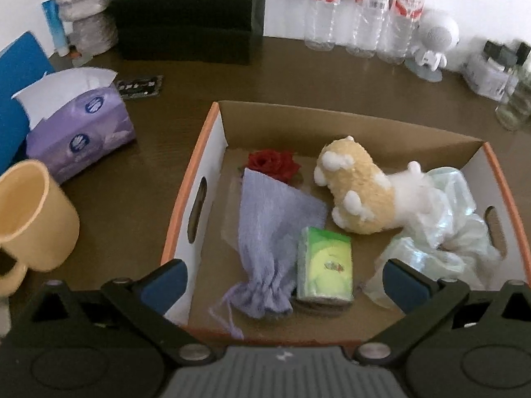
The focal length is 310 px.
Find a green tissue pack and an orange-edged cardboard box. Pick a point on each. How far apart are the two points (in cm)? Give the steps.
Green tissue pack: pixel (323, 252), depth ≈ 26.6 cm
Orange-edged cardboard box: pixel (204, 217), depth ≈ 29.9 cm
Gap across the image ≈ 11.7 cm
Depth gap = 29.9 - 26.6 = 3.3 cm
Straight-line distance = √(gap across the image² + depth gap²) = √(11.7² + 3.3²) = 12.2 cm
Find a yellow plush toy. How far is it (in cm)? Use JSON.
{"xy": [374, 200], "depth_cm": 27.3}
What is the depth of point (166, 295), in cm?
10.9
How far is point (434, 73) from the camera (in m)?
0.536
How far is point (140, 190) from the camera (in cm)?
32.6
